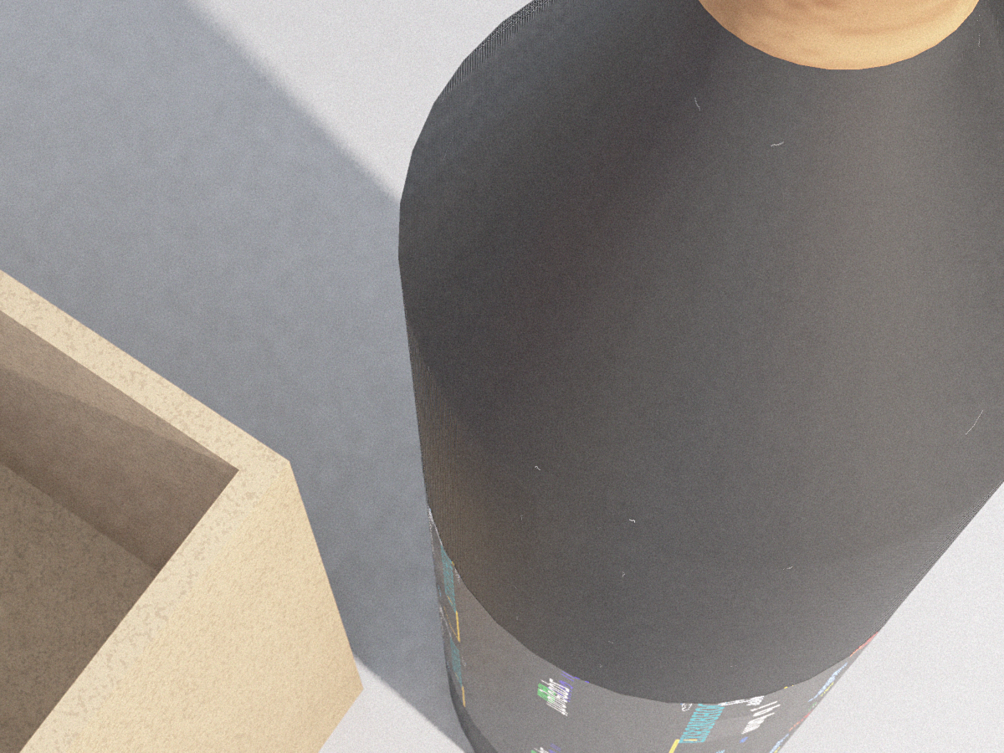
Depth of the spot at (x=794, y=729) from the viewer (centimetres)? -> 35.6 cm
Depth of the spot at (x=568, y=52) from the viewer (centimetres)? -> 18.9 cm
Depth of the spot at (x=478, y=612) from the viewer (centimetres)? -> 29.1 cm
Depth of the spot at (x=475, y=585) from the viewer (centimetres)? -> 27.8 cm
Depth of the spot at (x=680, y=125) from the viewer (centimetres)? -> 17.3 cm
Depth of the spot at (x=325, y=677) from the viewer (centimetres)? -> 38.8 cm
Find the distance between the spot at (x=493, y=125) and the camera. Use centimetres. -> 20.3 cm
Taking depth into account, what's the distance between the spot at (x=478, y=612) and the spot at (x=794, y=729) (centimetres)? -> 9.6 cm
